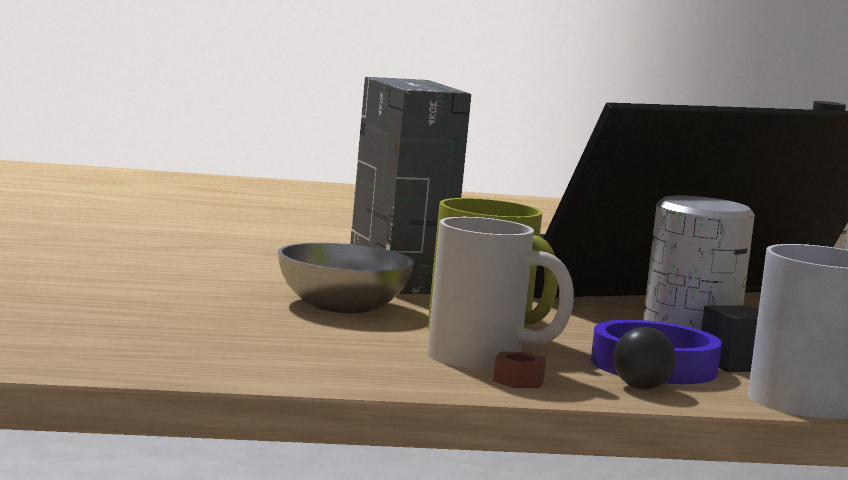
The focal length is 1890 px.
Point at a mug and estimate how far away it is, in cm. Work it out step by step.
Pixel: (488, 292)
Endpoints: (433, 288), (572, 302)
Size in the image = √((572 − 433)² + (302 − 288)²) = 140 px
Real size ≈ 9.8 cm
Depth = focal length × real size / size in the image = 1890 × 9.8 / 140 = 132.3 cm
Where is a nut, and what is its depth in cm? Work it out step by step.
Pixel: (519, 369)
Endpoints: (494, 370), (544, 370)
Size in the image = 544 − 494 = 50 px
Real size ≈ 3.4 cm
Depth = focal length × real size / size in the image = 1890 × 3.4 / 50 = 128.5 cm
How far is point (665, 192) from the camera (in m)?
1.549
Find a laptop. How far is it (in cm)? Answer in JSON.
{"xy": [700, 161], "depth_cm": 154.0}
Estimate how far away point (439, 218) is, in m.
1.407
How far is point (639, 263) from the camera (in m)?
1.598
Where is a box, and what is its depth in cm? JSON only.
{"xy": [408, 168], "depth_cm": 151.8}
